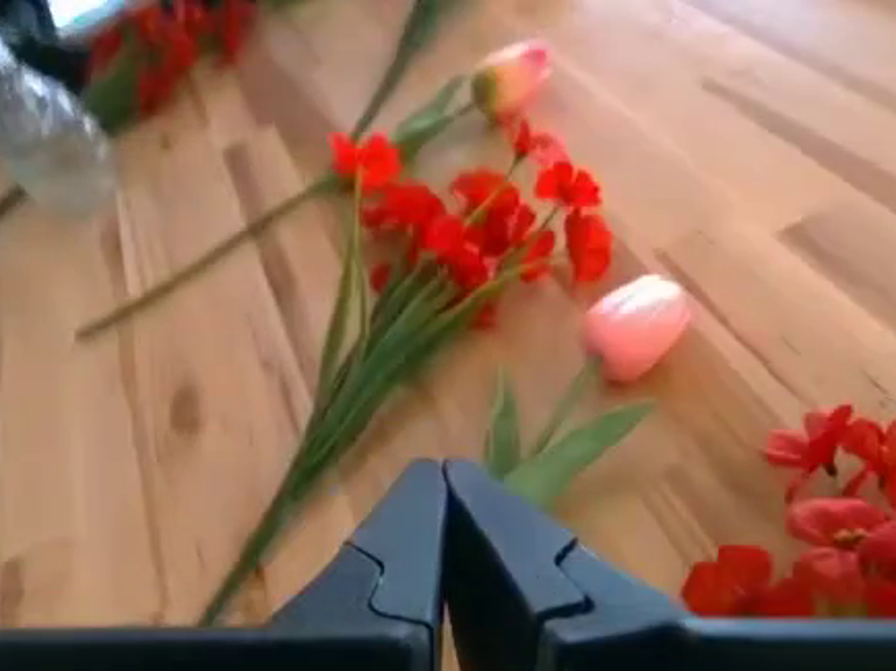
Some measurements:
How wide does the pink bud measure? 1.7 inches
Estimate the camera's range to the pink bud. 10.5 inches
